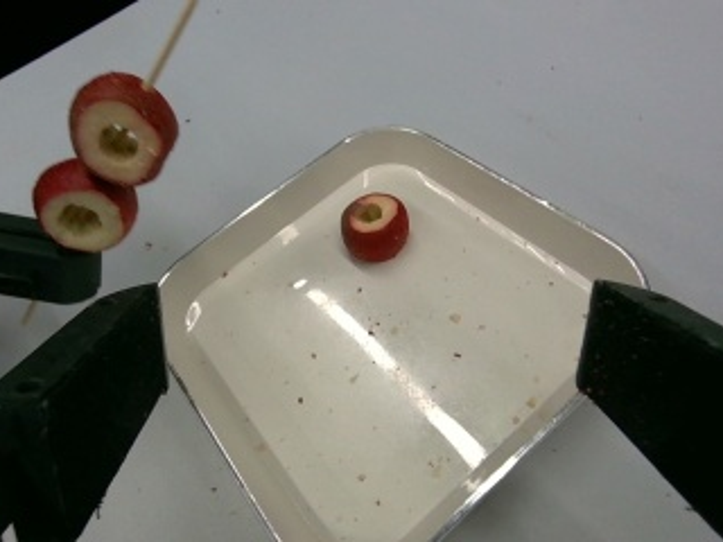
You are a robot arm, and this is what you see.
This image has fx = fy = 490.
Estimate the camera's range to the glossy white rectangular tray at (x=572, y=242). Report lengths in centimeters. The depth is 19.0 centimetres.
How much distance separates the camera from the surface at (x=669, y=245) (centimeters)? 19.5 centimetres or so.
Does the surface at (x=446, y=23) appear closer to the camera than the surface at (x=75, y=125) in this picture? Return a boolean. False
Which of the surface at (x=536, y=432) and the surface at (x=419, y=141) is the camera farther from? It's the surface at (x=419, y=141).
